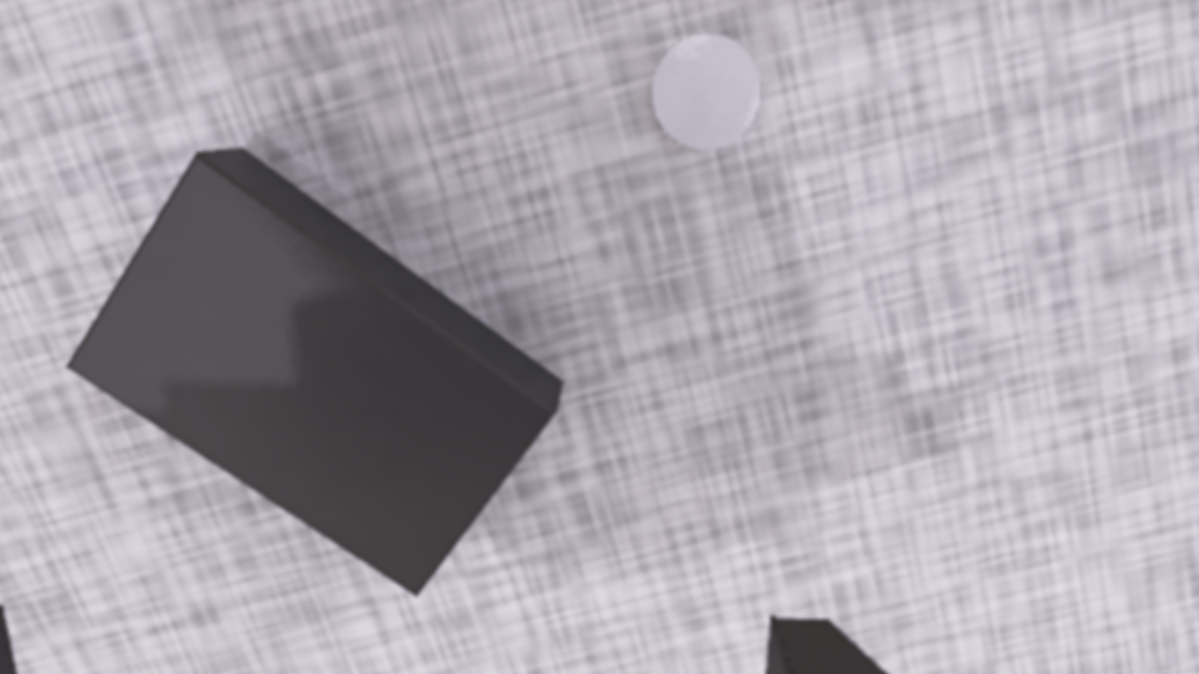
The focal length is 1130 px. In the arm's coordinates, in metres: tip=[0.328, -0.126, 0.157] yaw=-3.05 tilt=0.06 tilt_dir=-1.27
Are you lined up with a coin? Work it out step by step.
Coin: at (705, 91)
Where the gripper would land: (456, 501)
Error right in the picture ≈ 0.044 m
Error up in the picture ≈ 0.071 m
Picture right, in the arm's axes = (cos(yaw), sin(yaw)) = (cos(-3.05), sin(-3.05)) = (-0.996, -0.091)
Picture up, in the arm's axes = (-sin(yaw), cos(yaw)) = (0.091, -0.996)
Move = error right × picture right + error up × picture up = 0.044 × (-0.996, -0.091) + 0.071 × (0.091, -0.996) = (-0.037, -0.075) m
Goal = tip + move = (0.328, -0.126) + (-0.037, -0.075) = (0.291, -0.201) m
Distance to move = √((-0.037)² + (-0.075)²) = 0.084 m
Lined up (within 0.02 m)? 0.084 ≥ 0.02, so no
